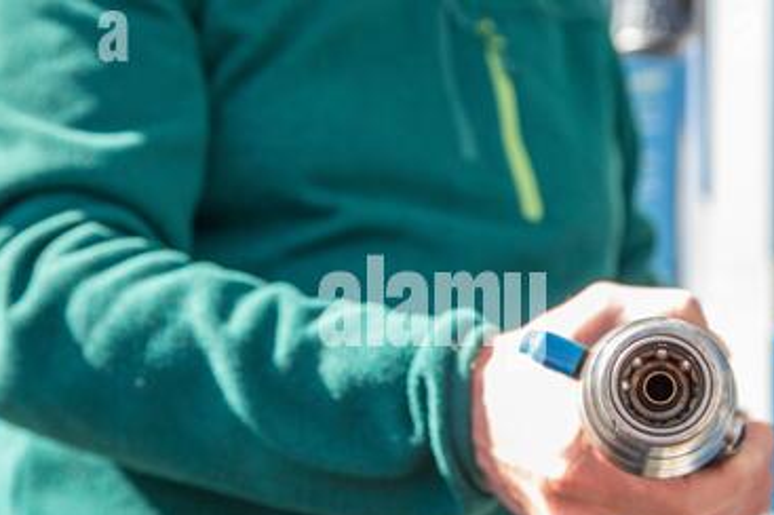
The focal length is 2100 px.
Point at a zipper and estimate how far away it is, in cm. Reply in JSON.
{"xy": [511, 123], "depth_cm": 128.4}
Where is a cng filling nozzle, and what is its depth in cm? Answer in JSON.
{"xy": [648, 421], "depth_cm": 91.7}
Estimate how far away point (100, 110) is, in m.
1.103
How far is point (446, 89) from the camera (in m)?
1.257
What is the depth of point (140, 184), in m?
1.099
